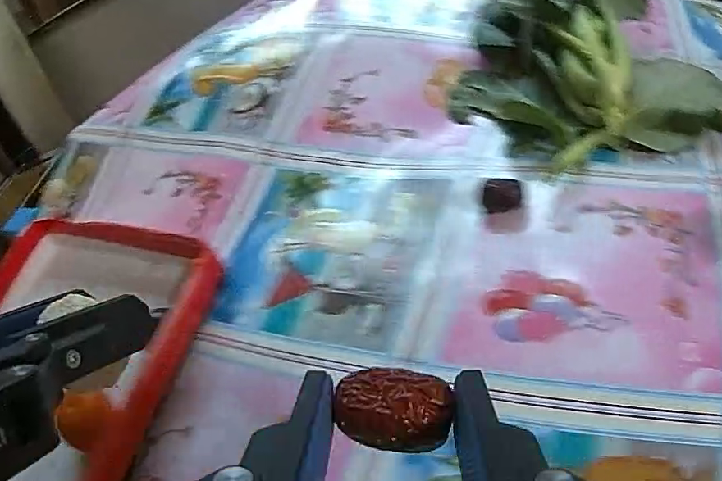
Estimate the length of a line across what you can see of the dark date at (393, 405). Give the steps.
Physical span ≈ 1.9 cm
Edges: (389, 451), (397, 368)
Span in the image = √((397 − 389)² + (451 − 368)²) = 83 px
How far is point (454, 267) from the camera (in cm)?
24.0
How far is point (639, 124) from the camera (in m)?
0.27
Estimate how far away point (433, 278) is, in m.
0.24
